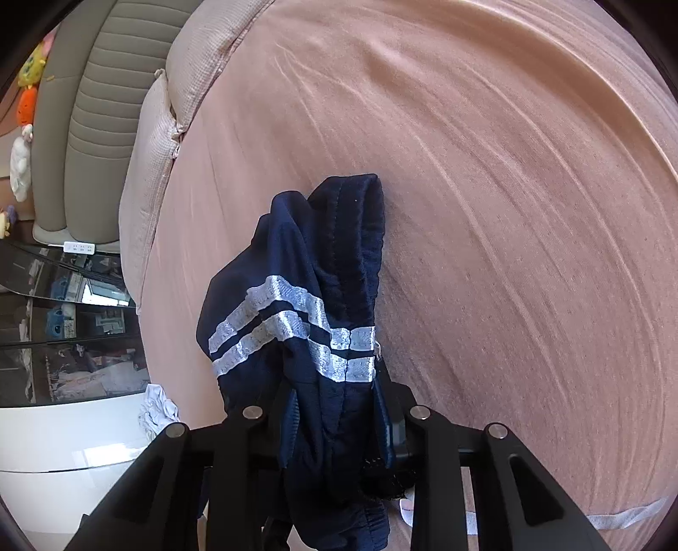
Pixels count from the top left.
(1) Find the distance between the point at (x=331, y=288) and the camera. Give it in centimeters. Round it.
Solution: That's 10 centimeters.
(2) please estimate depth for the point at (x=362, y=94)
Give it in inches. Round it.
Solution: The depth is 5 inches.
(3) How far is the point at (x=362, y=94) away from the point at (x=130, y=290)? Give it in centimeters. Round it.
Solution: Roughly 94 centimeters in a straight line.
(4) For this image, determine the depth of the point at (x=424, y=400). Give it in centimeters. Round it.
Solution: Approximately 11 centimeters.
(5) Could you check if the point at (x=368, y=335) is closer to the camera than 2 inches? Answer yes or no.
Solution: No
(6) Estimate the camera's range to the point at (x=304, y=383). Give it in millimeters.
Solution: The depth is 94 millimeters.
